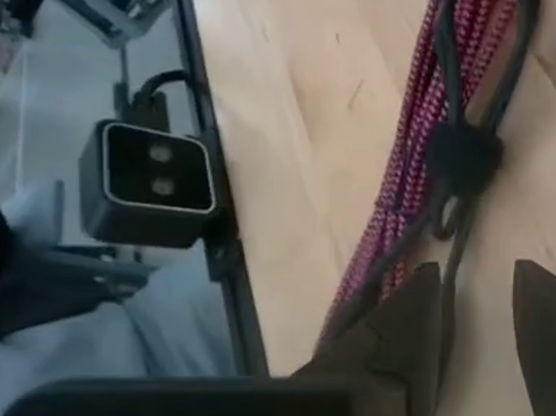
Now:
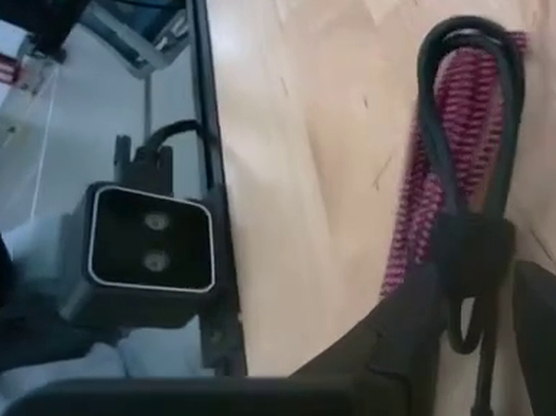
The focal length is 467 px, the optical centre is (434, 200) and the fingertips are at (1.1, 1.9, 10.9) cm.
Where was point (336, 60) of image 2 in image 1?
[310, 3]
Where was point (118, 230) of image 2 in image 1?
[126, 161]
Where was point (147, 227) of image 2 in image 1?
[151, 159]
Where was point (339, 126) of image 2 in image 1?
[316, 62]
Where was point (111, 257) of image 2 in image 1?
[124, 183]
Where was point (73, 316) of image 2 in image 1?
[98, 232]
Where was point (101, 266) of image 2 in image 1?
[116, 189]
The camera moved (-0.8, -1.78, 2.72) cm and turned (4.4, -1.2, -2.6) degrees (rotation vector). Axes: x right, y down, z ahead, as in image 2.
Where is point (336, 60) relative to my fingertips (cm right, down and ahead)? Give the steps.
In image 1: (310, 3)
Lens distortion: small
Corrected for the turn = (310, 3) rotated by (-4.4, 1.2, 2.6) degrees = (332, 40)
Shift in y = 40 - 60 = -20 px
Pixels from centre = 40 - 200 = -160 px
Depth = (focal length * move down - pixels from centre * move ahead) / shift = (467 * (-1.78) - (-160) * 2.72) / (-20) = (-831.26 - (-435.2)) / (-20) = -396.06 / (-20) = 19.8 cm
Right of the camera = (x - centre x) * depth / focal length = (336 - 434) * 19.8 / 467 = -4.2 cm
Down from the camera = (y - centre y) * depth / focal length = (60 - 200) * 19.8 / 467 = -5.9 cm
Offset = (right, down, depth) - fingertips = (-4.2, -5.9, 19.8) - (1.1, 1.9, 10.9) = (-5.3, -7.8, 8.9) cm
Between the fingers? no
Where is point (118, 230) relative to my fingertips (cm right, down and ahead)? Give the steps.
In image 1: (126, 161)
Lens distortion: small
Corrected for the turn = (126, 161) rotated by (-4.4, 1.2, 2.6) degrees = (142, 184)
Shift in y = 184 - 230 = -46 px
Pixels from centre = 184 - 200 = -16 px
Depth = (focal length * move down - pixels from centre * move ahead) / shift = (467 * (-1.78) - (-16) * 2.72) / (-46) = (-831.26 - (-43.52)) / (-46) = -787.74 / (-46) = 17.1 cm
Right of the camera = (x - centre x) * depth / focal length = (118 - 434) * 17.1 / 467 = -11.6 cm
Down from the camera = (y - centre y) * depth / focal length = (230 - 200) * 17.1 / 467 = 1.1 cm
Offset = (right, down, depth) - fingertips = (-11.6, 1.1, 17.1) - (1.1, 1.9, 10.9) = (-12.7, -0.8, 6.2) cm
Between the fingers? no
